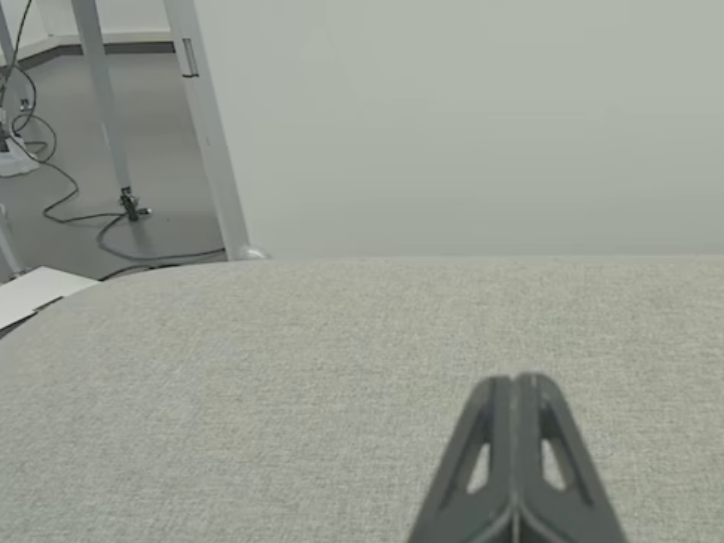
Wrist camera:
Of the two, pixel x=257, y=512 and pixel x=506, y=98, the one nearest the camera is pixel x=257, y=512.
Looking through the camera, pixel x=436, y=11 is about 59.4 centimeters away.
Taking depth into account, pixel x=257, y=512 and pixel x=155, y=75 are 240.4 centimeters apart.
